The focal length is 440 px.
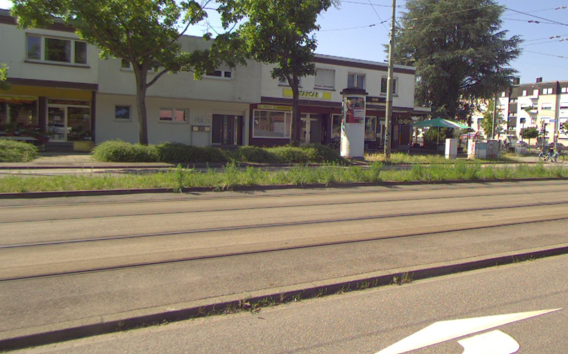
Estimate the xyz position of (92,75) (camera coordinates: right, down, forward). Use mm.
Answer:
(-10781, -5570, 25514)

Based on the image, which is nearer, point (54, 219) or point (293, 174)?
point (54, 219)

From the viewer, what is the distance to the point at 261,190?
1109cm

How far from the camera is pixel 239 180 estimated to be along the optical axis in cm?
1155

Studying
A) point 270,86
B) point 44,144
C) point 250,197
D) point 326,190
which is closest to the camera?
point 250,197

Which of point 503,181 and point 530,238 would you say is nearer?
point 530,238

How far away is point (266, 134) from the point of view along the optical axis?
32988mm

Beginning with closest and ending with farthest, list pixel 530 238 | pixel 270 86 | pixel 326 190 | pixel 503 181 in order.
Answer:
pixel 530 238 → pixel 326 190 → pixel 503 181 → pixel 270 86

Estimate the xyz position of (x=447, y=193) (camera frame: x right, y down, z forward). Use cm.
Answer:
(442, 43, 1184)

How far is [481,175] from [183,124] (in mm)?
20145

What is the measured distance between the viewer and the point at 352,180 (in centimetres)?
1304

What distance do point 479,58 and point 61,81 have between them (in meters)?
35.7

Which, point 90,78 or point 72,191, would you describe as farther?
point 90,78

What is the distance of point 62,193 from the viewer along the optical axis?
9.54m

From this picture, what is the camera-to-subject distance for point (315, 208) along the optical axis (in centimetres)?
899

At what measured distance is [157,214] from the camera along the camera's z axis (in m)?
7.70

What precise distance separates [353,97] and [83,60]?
605 inches

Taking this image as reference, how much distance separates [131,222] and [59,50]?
94.4 ft

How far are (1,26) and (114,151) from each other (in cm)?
1057

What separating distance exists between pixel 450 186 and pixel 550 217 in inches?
190

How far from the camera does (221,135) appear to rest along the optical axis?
104 ft

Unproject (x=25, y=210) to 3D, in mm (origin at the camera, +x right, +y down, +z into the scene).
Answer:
(-4367, 536, 7843)

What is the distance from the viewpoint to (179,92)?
90.8 feet
